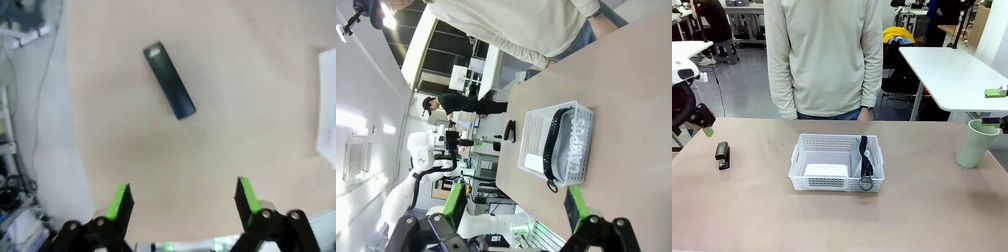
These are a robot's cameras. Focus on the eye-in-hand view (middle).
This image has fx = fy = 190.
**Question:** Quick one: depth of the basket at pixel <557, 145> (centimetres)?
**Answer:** 51.2 cm

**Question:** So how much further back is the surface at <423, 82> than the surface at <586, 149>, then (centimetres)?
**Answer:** 488.6 cm

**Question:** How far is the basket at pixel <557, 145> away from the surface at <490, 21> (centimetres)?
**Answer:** 46.1 cm

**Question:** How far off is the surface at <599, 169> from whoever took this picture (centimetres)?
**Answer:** 46.1 cm

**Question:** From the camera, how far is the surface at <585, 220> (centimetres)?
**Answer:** 9.2 cm

